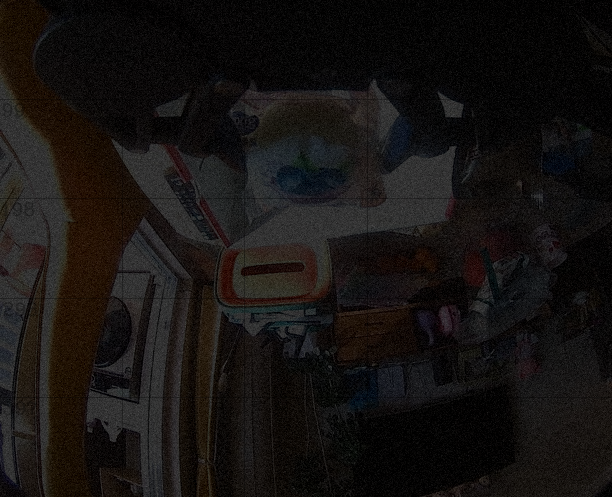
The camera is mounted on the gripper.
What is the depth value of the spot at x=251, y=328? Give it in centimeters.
45.5
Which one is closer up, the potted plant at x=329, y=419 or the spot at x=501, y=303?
spot at x=501, y=303
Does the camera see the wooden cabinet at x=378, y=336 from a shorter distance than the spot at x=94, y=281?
nope
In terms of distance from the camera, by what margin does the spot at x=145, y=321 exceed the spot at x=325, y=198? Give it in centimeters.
128.6
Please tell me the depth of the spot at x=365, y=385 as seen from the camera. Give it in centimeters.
174.0
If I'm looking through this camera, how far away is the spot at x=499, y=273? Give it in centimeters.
48.1
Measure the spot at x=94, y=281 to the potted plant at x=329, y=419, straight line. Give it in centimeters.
156.4
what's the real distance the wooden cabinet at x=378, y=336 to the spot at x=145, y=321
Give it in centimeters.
140.1
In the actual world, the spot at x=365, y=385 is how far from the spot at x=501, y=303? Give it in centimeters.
154.8
